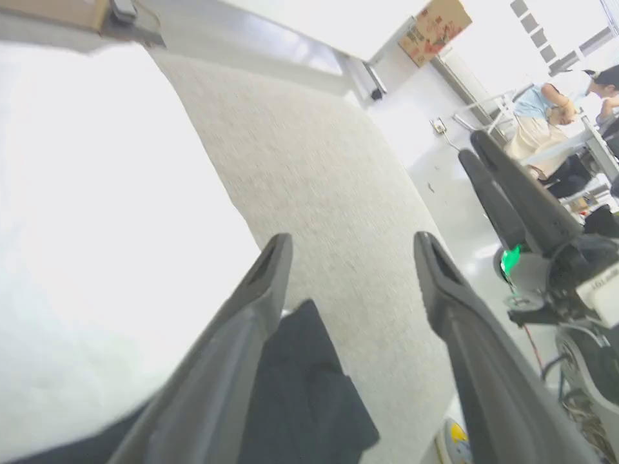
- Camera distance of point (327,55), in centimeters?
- Depth: 144 cm.
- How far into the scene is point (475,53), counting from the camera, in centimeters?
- The camera is 266 cm from point (475,53).
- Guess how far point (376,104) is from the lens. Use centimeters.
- 160 cm, roughly.
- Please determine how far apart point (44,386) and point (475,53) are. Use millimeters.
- Around 3433 mm, point to point.
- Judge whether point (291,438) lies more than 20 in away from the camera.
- no
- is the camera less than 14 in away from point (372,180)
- no
